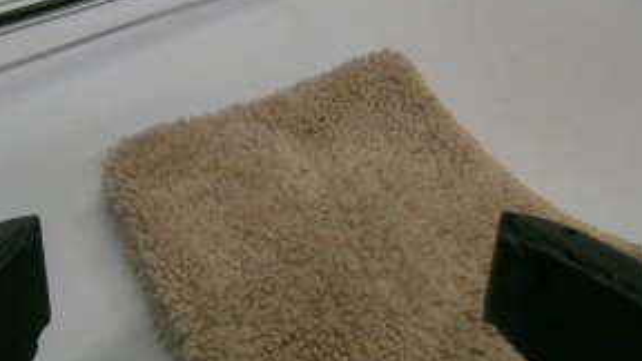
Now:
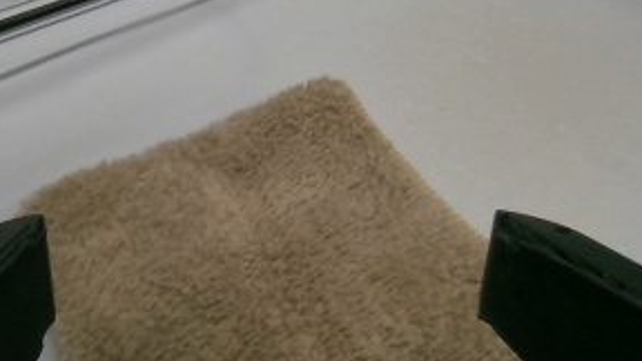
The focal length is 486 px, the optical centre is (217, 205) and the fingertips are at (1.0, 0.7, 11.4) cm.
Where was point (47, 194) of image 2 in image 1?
[134, 143]
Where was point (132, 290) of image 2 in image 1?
[218, 233]
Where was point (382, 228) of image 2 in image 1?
[447, 188]
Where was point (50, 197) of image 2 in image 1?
[136, 145]
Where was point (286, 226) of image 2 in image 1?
[357, 182]
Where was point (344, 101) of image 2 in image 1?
[405, 72]
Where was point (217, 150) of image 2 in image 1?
[287, 113]
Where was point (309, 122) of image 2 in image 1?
[372, 90]
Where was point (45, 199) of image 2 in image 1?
[133, 147]
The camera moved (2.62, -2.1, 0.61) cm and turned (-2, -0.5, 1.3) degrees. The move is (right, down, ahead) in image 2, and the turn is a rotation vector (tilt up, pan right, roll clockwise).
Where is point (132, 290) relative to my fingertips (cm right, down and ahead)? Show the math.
Same point in image 1: (218, 233)
Lens distortion: small
With the camera's turn undone = (218, 233) rotated by (2, 0.5, -1.3) degrees = (223, 216)
Shift in x = 223 - 132 = 91 px
Pixels from centre = 223 - 217 = 6 px
Depth = (focal length * move right - pixels from centre * move ahead) / shift = (486 * 2.62 - 6 * 0.61) / 91 = (1273.32 - 3.66) / 91 = 1269.66 / 91 = 14.0 cm
Right of the camera = (x - centre x) * depth / focal length = (132 - 217) * 14.0 / 486 = -2.4 cm
Down from the camera = (y - centre y) * depth / focal length = (290 - 205) * 14.0 / 486 = 2.4 cm
Offset = (right, down, depth) - fingertips = (-2.4, 2.4, 14.0) - (1.0, 0.7, 11.4) = (-3.4, 1.7, 2.6) cm
Between the fingers? no
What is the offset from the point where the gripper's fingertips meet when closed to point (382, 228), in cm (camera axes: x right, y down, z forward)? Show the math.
Same point in image 1: (447, 188)
Lens distortion: small
With the camera's turn undone = (447, 188) rotated by (2, 0.5, -1.3) degrees = (452, 166)
Shift in x = 452 - 382 = 70 px
Pixels from centre = 452 - 217 = 235 px
Depth = (focal length * move right - pixels from centre * move ahead) / shift = (486 * 2.62 - 235 * 0.61) / 70 = (1273.32 - 143.35) / 70 = 1129.97 / 70 = 16.1 cm
Right of the camera = (x - centre x) * depth / focal length = (382 - 217) * 16.1 / 486 = 5.5 cm
Down from the camera = (y - centre y) * depth / focal length = (228 - 205) * 16.1 / 486 = 0.8 cm
Offset = (right, down, depth) - fingertips = (5.5, 0.8, 16.1) - (1.0, 0.7, 11.4) = (4.5, 0.1, 4.7) cm
Between the fingers? no
